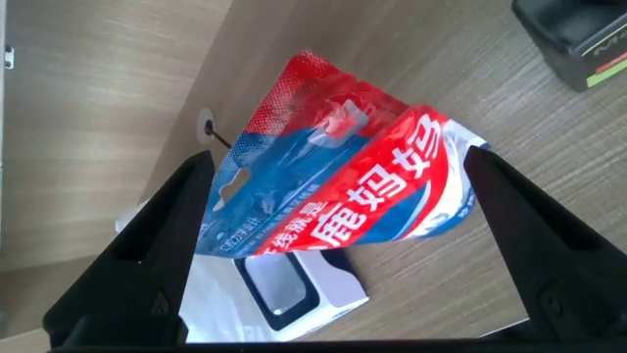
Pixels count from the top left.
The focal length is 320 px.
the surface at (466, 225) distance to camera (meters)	0.242
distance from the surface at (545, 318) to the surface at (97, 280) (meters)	0.107
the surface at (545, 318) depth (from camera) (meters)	0.080
